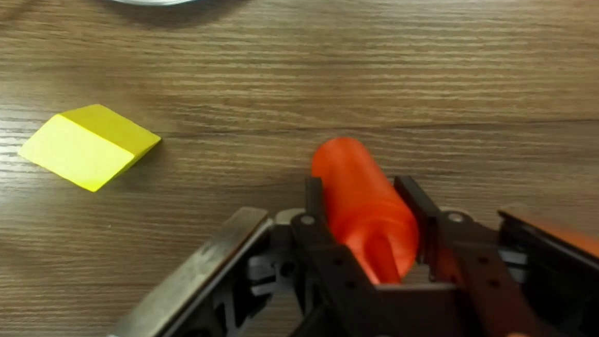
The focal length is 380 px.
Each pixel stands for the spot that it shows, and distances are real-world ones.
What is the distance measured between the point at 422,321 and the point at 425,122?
162 mm

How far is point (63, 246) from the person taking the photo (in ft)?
0.80

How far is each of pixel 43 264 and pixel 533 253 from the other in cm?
27.3

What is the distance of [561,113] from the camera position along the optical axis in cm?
22.6

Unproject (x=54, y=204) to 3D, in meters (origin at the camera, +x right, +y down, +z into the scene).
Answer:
(-0.152, 0.022, 0.235)

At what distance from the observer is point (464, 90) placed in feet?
0.72

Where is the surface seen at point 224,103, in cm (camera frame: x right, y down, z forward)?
(-4.4, -3.8, 22.0)

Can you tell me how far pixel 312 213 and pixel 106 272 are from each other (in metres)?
0.18

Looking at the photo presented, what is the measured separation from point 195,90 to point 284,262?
13.5 centimetres

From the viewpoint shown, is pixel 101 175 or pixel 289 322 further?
pixel 289 322

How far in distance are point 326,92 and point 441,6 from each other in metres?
0.08

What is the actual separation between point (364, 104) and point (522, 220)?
0.12 meters

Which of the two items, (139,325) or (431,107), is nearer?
(139,325)

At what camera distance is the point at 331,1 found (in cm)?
20.5

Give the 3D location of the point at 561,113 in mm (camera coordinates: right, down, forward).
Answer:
(155, -33, 226)

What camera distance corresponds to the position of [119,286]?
25.2cm

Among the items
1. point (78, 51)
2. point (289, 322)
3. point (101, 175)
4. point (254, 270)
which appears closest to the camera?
point (254, 270)

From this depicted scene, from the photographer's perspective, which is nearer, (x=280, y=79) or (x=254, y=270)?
(x=254, y=270)

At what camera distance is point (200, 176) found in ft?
0.76

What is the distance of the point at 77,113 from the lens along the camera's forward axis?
18.9 centimetres

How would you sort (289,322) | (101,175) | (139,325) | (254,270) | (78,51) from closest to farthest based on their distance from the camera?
(139,325) < (254,270) < (101,175) < (78,51) < (289,322)

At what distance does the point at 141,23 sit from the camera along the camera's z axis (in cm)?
20.6

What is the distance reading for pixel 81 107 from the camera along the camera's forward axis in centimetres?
21.9
